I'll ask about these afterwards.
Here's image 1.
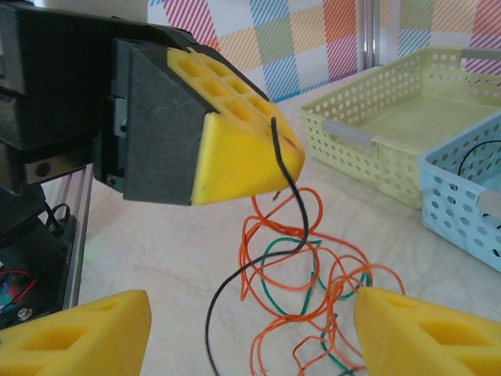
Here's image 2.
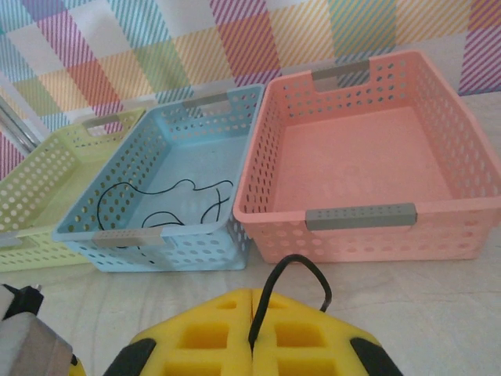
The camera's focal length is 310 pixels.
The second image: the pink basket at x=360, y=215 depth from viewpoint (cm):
22.9
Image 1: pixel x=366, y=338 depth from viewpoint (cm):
8.6
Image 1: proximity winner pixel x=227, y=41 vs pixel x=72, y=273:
pixel x=72, y=273
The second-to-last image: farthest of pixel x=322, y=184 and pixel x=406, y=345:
pixel x=322, y=184
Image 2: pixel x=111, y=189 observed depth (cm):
41.7
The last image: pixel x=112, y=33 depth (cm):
54.7
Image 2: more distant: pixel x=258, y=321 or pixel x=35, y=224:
pixel x=35, y=224
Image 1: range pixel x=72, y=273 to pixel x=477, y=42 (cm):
74.9
